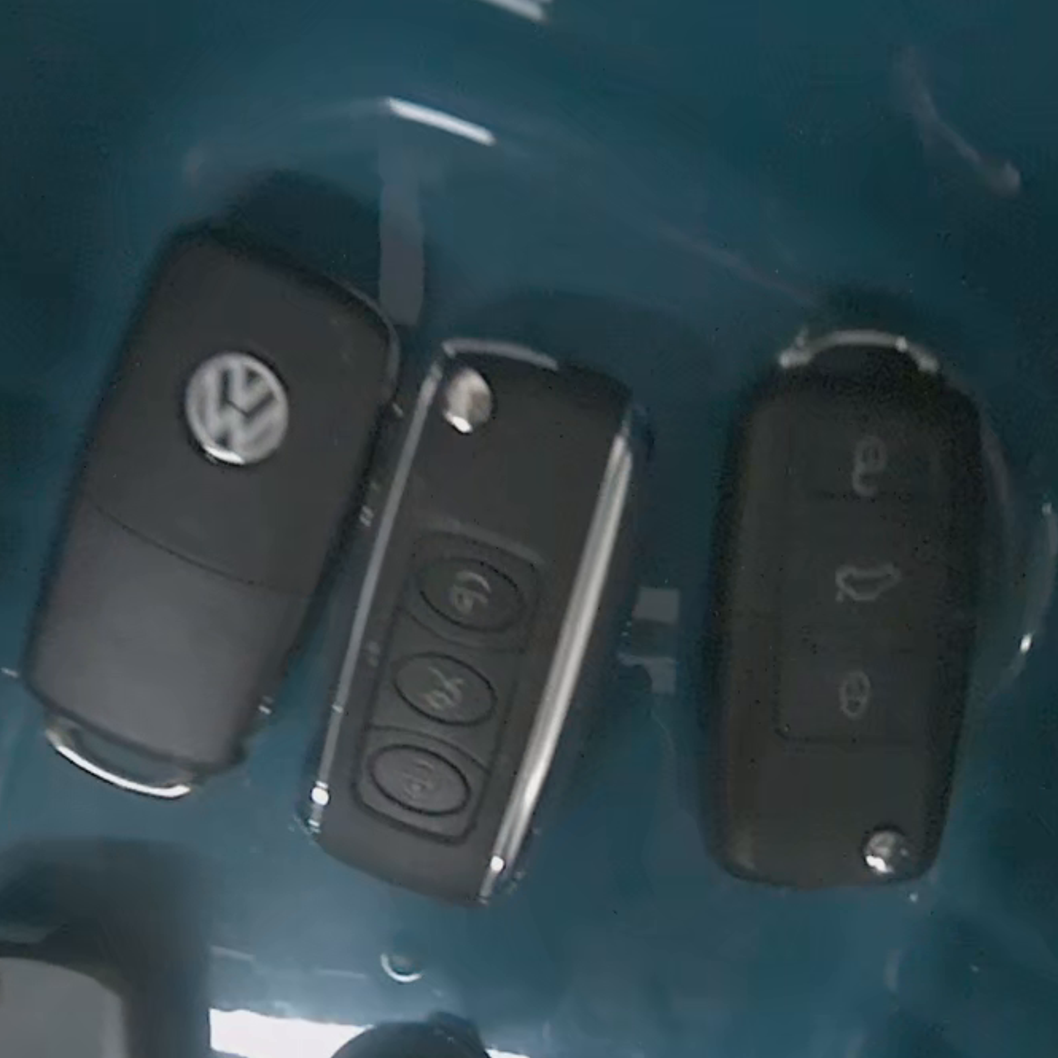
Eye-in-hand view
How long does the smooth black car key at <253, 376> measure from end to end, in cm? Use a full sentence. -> The real-world length of the smooth black car key at <253, 376> comes to approximately 7.0 centimeters.
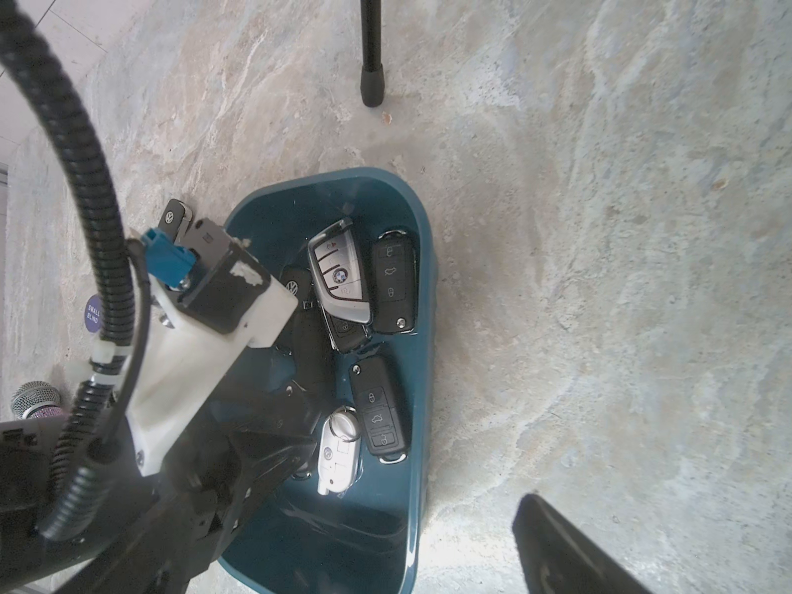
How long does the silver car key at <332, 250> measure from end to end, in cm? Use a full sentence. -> The real-world length of the silver car key at <332, 250> comes to approximately 7.1 centimeters.
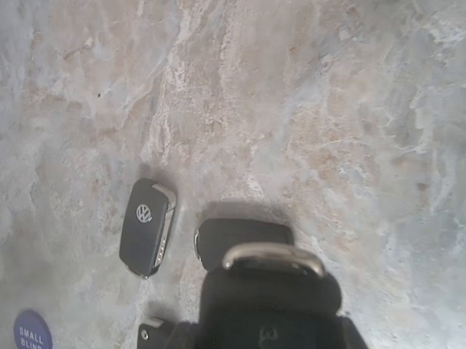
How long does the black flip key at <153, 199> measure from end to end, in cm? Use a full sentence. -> The real-world length of the black flip key at <153, 199> comes to approximately 6.9 centimeters.
